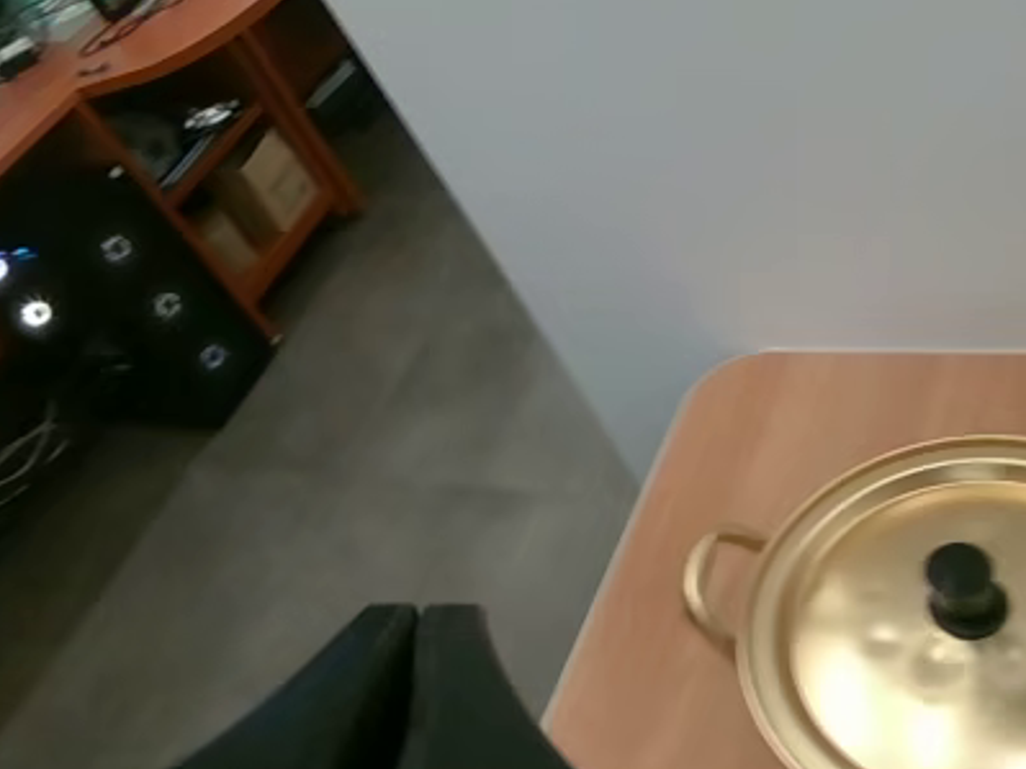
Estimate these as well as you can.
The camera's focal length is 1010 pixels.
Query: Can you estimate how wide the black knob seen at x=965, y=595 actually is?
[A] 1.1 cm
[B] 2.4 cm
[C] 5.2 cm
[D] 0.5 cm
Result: [B] 2.4 cm
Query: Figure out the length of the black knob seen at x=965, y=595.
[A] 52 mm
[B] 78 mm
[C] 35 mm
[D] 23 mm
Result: [C] 35 mm
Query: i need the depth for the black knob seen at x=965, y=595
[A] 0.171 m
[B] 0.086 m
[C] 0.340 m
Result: [C] 0.340 m
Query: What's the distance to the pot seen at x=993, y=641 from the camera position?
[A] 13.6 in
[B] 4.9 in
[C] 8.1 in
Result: [A] 13.6 in
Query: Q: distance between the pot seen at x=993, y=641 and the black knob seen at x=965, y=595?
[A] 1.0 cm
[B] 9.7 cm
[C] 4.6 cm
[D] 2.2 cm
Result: [D] 2.2 cm
